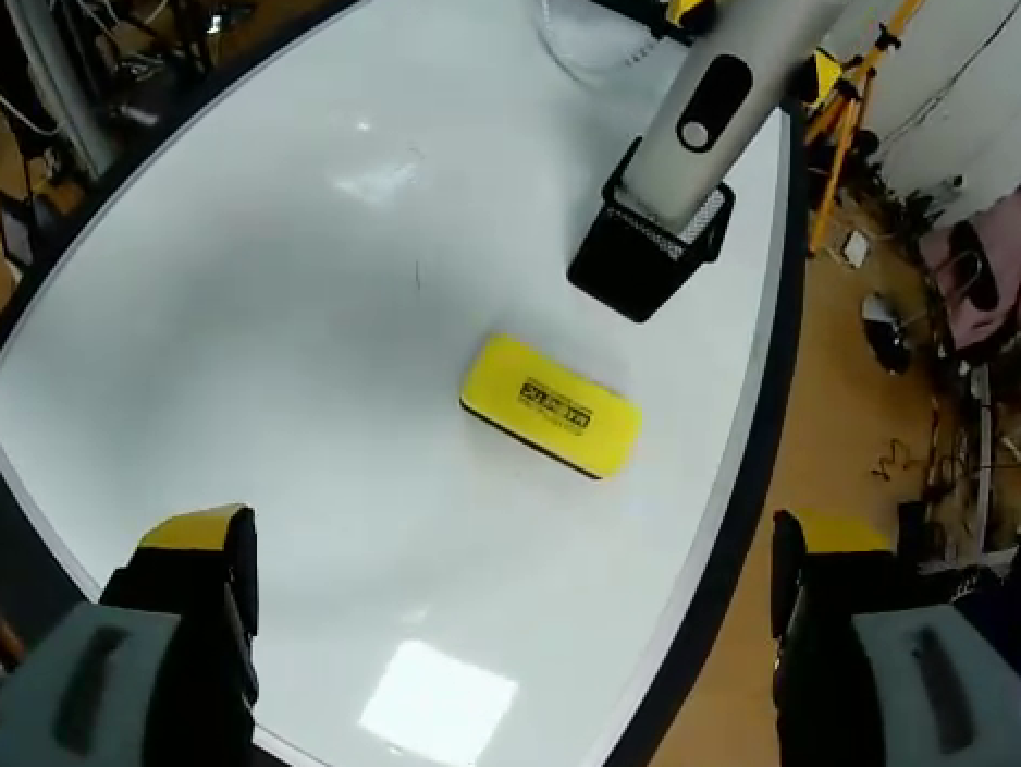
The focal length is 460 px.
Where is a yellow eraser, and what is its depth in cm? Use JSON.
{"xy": [530, 395], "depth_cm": 27.6}
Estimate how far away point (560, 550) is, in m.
0.259
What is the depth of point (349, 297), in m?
0.306
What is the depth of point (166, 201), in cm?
31.0
